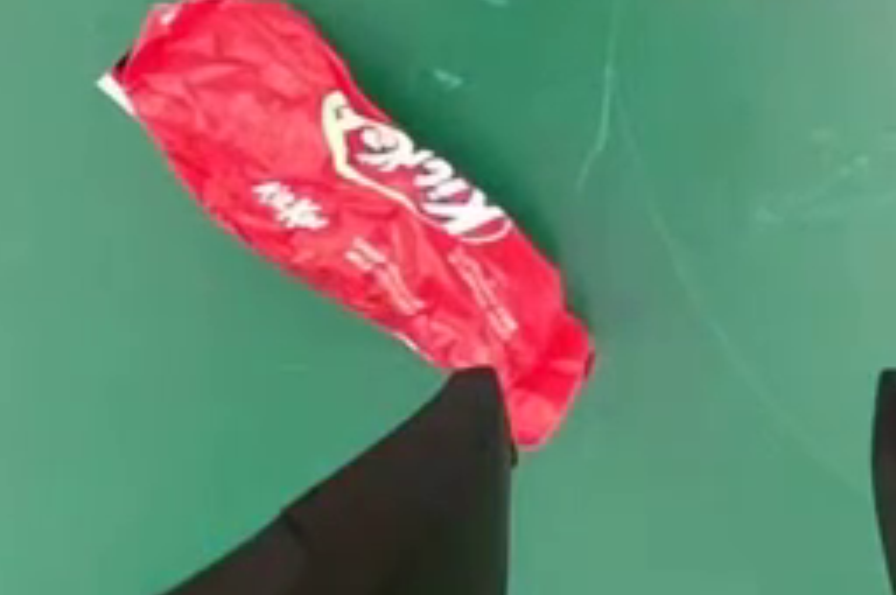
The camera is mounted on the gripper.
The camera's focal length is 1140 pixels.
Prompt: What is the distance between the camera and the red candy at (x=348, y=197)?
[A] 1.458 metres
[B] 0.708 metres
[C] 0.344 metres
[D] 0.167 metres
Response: [D] 0.167 metres

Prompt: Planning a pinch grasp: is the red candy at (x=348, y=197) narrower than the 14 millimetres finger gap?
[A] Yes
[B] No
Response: [B] No

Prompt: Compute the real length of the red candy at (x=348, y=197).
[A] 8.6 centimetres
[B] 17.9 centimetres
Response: [A] 8.6 centimetres

